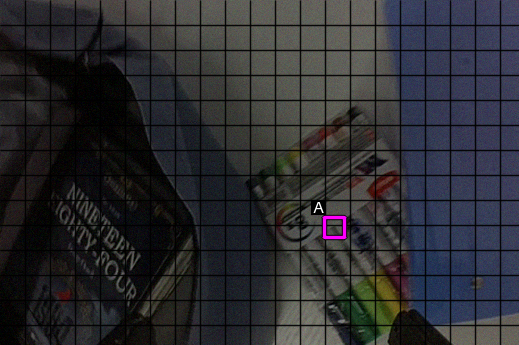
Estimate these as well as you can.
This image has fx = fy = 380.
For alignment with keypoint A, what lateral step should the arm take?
right: 3.6 centimeters
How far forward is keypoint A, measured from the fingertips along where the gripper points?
13.1 centimeters
